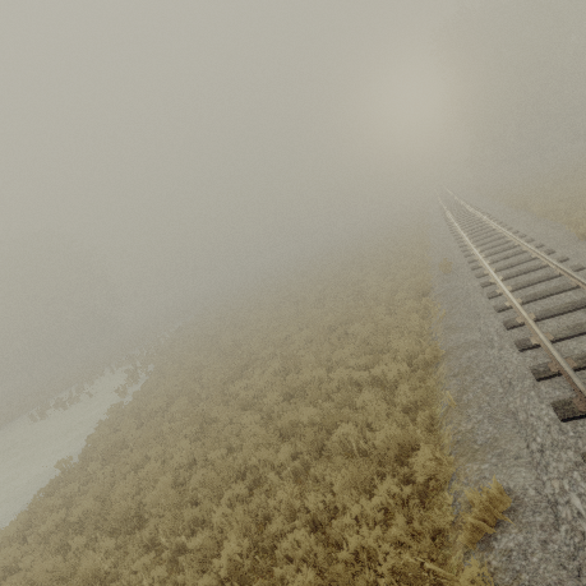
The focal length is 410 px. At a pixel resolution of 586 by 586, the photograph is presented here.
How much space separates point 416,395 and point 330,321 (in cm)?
920

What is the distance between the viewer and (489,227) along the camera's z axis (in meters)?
21.0

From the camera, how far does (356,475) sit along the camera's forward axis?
7113 millimetres

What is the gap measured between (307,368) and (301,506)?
238 inches

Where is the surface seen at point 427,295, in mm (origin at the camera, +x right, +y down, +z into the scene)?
(5319, 67, 16121)

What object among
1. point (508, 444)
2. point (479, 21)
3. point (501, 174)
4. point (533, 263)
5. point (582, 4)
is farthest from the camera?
point (501, 174)

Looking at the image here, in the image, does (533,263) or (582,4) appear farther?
(582,4)

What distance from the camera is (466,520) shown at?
5132 mm

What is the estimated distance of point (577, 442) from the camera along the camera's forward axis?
17.9 ft

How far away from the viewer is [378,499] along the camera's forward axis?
6.27m

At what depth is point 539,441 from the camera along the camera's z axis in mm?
5888

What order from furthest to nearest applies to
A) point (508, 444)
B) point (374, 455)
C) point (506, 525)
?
1. point (374, 455)
2. point (508, 444)
3. point (506, 525)

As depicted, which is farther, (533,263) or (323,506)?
(533,263)

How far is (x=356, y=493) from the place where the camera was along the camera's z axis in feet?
23.1

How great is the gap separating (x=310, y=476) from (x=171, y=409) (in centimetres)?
836

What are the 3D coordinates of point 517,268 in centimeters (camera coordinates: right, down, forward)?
(723, -80, 1297)

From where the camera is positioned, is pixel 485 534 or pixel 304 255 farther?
pixel 304 255
